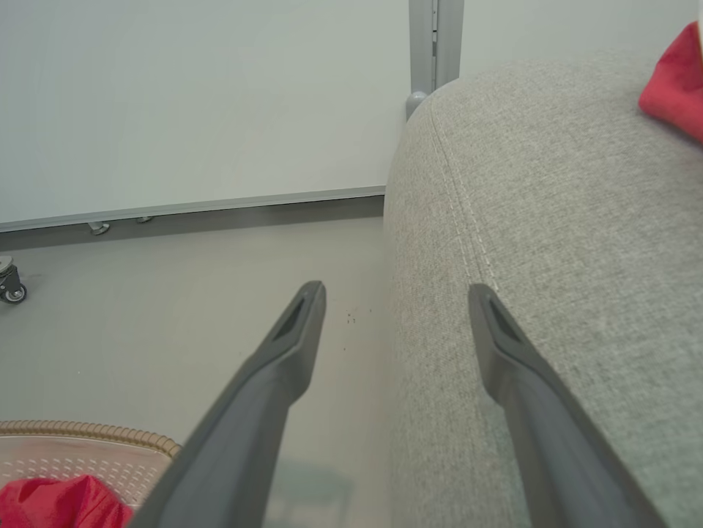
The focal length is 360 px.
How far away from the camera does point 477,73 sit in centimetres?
26.8

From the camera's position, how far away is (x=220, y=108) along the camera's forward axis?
584mm

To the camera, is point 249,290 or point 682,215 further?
point 249,290

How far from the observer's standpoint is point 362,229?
0.69 m

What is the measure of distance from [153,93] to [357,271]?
423 millimetres

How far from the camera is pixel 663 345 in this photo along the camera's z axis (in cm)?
8.5

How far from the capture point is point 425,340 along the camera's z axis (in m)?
0.15

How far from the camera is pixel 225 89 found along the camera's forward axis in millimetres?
564

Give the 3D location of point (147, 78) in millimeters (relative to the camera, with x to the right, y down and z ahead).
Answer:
(-307, -279, 555)

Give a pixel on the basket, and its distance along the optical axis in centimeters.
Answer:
(61, 439), 31.6 centimeters

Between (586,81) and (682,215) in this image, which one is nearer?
(682,215)

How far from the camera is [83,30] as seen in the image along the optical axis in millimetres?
512

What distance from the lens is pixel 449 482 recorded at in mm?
106

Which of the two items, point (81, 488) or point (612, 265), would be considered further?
point (81, 488)

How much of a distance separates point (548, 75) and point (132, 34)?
1.856ft

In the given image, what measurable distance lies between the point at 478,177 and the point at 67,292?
0.78 m

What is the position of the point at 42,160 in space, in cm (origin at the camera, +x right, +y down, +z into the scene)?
(-53.8, -18.0, 64.9)

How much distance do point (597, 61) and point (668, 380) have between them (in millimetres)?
222

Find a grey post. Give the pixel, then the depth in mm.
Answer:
[435, 44], 515 mm
